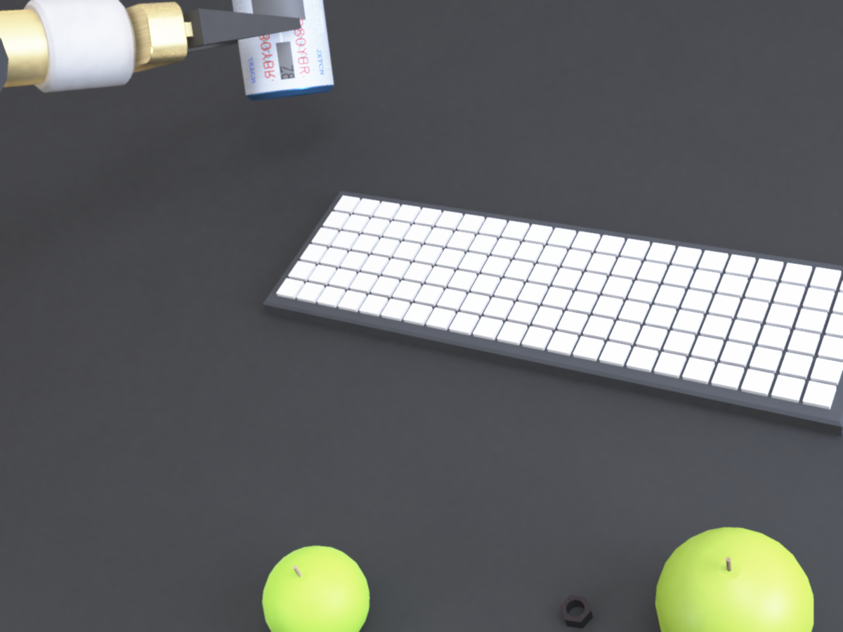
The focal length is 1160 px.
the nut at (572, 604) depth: 675 millimetres
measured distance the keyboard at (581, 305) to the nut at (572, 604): 223 millimetres
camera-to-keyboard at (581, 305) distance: 810 millimetres
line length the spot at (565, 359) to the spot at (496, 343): 53 millimetres
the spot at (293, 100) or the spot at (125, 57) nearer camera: The spot at (125, 57)
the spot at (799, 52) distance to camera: 958 millimetres
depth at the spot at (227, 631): 727 millimetres
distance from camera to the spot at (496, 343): 811 millimetres
